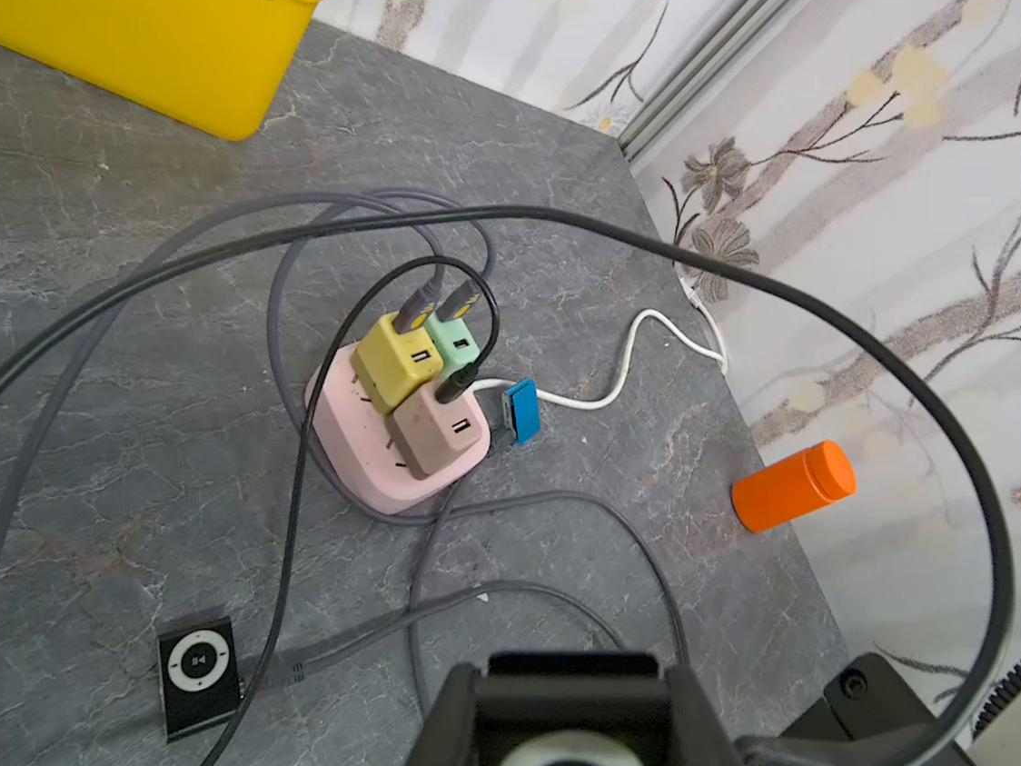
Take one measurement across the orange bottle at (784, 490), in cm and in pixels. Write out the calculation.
Real size ≈ 11.8 cm
Edge pixels: (736, 512), (849, 462)
Apparent size = √((849 - 736)² + (512 - 462)²) = 124 px
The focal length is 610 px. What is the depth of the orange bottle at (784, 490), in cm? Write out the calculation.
Distance = focal length · real size / apparent size = 610 · 11.8 / 124 = 58.0 cm
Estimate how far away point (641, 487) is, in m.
0.542
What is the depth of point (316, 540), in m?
0.333
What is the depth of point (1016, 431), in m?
0.616
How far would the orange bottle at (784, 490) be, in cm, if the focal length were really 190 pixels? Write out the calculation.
Distance = focal length · real size / apparent size = 190 · 11.8 / 124 = 18.1 cm
